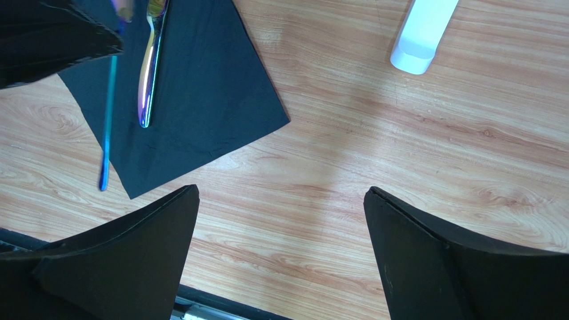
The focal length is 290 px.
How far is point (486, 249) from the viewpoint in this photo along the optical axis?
0.07 m

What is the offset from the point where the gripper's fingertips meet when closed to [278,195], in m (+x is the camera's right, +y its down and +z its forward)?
(-0.002, 0.020, 0.144)

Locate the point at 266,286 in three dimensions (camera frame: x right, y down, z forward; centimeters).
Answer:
(-1.7, 14.5, 32.6)

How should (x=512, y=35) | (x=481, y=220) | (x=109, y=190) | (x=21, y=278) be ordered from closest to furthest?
(x=21, y=278), (x=512, y=35), (x=481, y=220), (x=109, y=190)

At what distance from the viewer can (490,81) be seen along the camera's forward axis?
0.24 meters

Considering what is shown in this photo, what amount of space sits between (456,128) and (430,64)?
0.06 metres

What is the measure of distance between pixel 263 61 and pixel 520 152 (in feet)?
0.79

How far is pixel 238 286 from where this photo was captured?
1.090 ft

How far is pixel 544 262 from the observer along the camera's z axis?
46 mm

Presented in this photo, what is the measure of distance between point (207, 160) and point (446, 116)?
0.23m

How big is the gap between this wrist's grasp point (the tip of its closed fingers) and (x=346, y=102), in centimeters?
14.3

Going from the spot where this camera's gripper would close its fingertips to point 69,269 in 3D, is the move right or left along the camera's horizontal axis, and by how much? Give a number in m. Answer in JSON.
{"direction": "left", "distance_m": 0.045}

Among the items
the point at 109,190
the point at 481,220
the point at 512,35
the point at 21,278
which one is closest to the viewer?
the point at 21,278

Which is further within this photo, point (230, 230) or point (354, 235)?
point (230, 230)

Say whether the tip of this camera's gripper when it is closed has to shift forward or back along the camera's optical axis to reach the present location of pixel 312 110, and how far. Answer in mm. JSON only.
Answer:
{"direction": "forward", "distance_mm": 117}

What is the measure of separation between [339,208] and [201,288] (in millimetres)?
194

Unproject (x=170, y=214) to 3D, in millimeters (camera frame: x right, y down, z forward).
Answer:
(-44, 22, 113)

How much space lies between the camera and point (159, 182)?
311mm

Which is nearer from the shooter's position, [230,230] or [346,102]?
[346,102]

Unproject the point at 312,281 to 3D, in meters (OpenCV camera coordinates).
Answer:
(0.035, 0.135, 0.315)

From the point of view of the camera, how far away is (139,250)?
0.09 metres

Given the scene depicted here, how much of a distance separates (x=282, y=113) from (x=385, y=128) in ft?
0.31

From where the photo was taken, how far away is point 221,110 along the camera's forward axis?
279mm

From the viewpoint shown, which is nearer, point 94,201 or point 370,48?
point 370,48

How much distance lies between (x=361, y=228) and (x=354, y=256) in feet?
0.11

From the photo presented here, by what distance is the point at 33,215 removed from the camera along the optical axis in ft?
1.16

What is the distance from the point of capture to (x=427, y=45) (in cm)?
21.7
